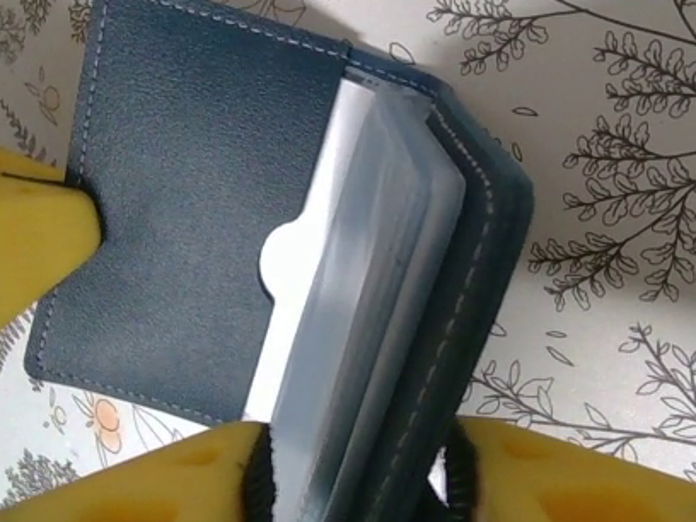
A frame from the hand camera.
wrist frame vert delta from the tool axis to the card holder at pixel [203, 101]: up by 3 cm
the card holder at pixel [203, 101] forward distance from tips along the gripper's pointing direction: 8 cm
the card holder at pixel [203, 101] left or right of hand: left
